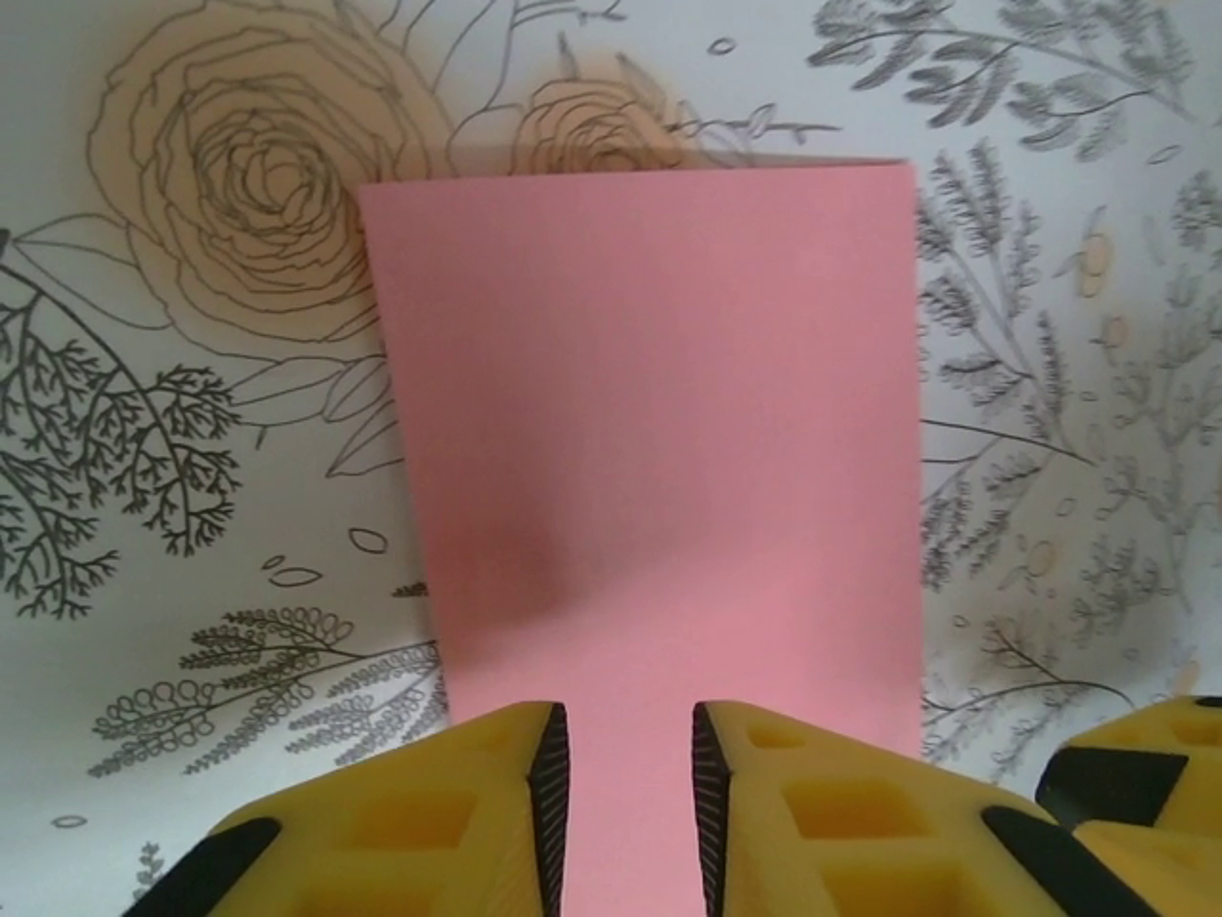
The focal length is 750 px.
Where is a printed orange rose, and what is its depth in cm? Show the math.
Pixel: (587, 125)
Edges: (597, 80), (599, 170)
Span in the image = √((599 - 597)² + (170 - 80)²) = 90 px
Physical span ≈ 1.2 cm
Distance from the camera = focal length · physical span / span in the image = 750 · 1.2 / 90 = 10.0 cm
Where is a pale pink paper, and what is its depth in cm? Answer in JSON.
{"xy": [655, 371], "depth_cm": 11.6}
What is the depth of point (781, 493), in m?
0.132
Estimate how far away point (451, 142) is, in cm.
9.6
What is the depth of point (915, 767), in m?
0.070
